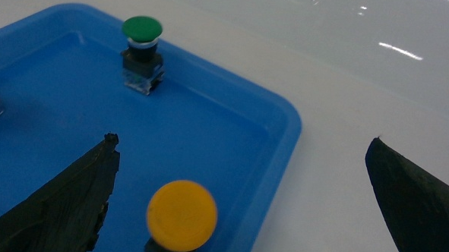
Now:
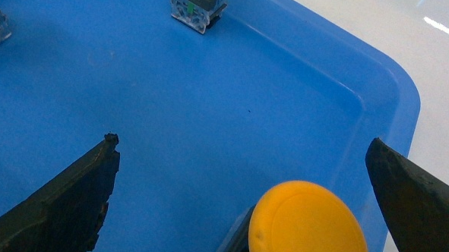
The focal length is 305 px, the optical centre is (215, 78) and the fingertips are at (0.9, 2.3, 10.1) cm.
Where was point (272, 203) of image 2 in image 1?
[161, 192]
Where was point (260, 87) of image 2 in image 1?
[192, 130]
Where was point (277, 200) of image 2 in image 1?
[165, 190]
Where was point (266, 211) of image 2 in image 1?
[157, 196]
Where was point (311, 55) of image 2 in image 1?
[231, 102]
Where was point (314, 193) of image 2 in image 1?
[186, 186]
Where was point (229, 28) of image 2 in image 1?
[168, 88]
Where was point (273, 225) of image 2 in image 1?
[160, 203]
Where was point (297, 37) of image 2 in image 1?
[218, 90]
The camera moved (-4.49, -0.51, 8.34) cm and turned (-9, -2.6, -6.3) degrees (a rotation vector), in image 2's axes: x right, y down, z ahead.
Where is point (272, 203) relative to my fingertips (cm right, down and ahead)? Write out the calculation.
In image 1: (161, 192)
Lens distortion: small
Corrected for the turn = (161, 192) rotated by (9, 2.6, 6.3) degrees = (168, 134)
Disparity in x = 168 - 272 = -104 px
Pixels from centre = 168 - 215 = -47 px
Depth = (focal length * move right - pixels from centre * move ahead) / disparity = (305 * (-4.49) - (-47) * 8.34) / (-104) = (-1369.45 - (-391.98)) / (-104) = -977.47 / (-104) = 9.4 cm
Right of the camera = (x - centre x) * depth / focal length = (272 - 215) * 9.4 / 305 = 1.8 cm
Down from the camera = (y - centre y) * depth / focal length = (203 - 78) * 9.4 / 305 = 3.9 cm
From the fingertips = (right, down, depth) - fingertips = (1.8, 3.9, 9.4) - (0.9, 2.3, 10.1) = (0.9, 1.6, -0.7) cm
Between the fingers? maybe
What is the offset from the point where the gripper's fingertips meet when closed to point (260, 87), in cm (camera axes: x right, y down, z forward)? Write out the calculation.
In image 1: (192, 130)
Lens distortion: small
Corrected for the turn = (192, 130) rotated by (9, 2.6, 6.3) degrees = (203, 80)
Disparity in x = 203 - 260 = -57 px
Pixels from centre = 203 - 215 = -12 px
Depth = (focal length * move right - pixels from centre * move ahead) / disparity = (305 * (-4.49) - (-12) * 8.34) / (-57) = (-1369.45 - (-100.08)) / (-57) = -1269.37 / (-57) = 22.3 cm
Right of the camera = (x - centre x) * depth / focal length = (260 - 215) * 22.3 / 305 = 3.3 cm
Down from the camera = (y - centre y) * depth / focal length = (87 - 78) * 22.3 / 305 = 0.7 cm
From the fingertips = (right, down, depth) - fingertips = (3.3, 0.7, 22.3) - (0.9, 2.3, 10.1) = (2.4, -1.6, 12.2) cm
Between the fingers? no
